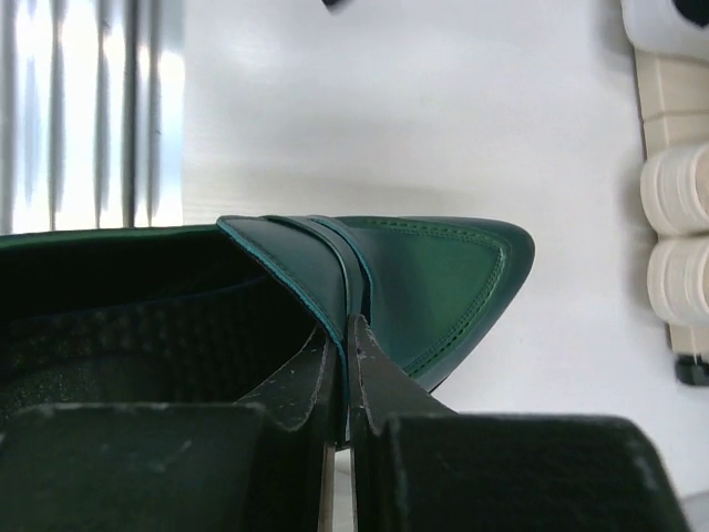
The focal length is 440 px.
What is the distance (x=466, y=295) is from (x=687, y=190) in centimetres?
26.9

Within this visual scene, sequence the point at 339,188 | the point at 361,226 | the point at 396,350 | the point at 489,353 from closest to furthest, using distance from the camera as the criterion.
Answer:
the point at 396,350, the point at 361,226, the point at 339,188, the point at 489,353

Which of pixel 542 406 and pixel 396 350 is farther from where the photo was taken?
pixel 542 406

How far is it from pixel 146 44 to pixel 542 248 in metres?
0.371

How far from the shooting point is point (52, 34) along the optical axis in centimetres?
30.9

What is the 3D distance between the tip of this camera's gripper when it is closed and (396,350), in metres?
0.037

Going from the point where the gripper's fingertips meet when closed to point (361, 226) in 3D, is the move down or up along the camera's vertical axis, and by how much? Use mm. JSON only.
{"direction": "up", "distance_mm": 41}

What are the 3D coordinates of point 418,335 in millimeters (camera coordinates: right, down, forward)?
(28, 29, 189)

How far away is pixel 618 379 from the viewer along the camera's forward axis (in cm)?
41.4

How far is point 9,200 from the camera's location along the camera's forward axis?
30.0cm

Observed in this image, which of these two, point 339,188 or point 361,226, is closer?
point 361,226

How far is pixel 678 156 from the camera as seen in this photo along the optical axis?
36.1 centimetres

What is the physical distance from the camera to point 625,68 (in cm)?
42.5

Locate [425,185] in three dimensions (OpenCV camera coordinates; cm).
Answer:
(6.2, -7.2, 37.4)

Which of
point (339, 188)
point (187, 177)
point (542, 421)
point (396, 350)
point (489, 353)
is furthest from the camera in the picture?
point (489, 353)

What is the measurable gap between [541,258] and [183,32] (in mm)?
356

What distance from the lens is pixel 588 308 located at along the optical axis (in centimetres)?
40.8

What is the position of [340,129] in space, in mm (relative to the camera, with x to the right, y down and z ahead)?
(-11, -116, 358)

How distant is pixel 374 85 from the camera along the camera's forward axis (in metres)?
0.366

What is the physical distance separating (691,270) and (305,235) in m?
0.351

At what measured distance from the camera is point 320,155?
0.354 metres

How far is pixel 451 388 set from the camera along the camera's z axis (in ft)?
1.228

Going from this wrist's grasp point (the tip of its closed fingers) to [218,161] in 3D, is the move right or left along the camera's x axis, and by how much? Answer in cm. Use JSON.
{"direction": "left", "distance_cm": 10.1}

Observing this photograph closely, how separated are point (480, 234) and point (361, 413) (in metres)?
0.173

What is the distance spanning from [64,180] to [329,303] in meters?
0.280

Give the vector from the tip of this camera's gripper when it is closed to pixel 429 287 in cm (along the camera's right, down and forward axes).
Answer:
(3.9, -1.2, 5.7)

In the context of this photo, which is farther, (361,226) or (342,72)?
(342,72)
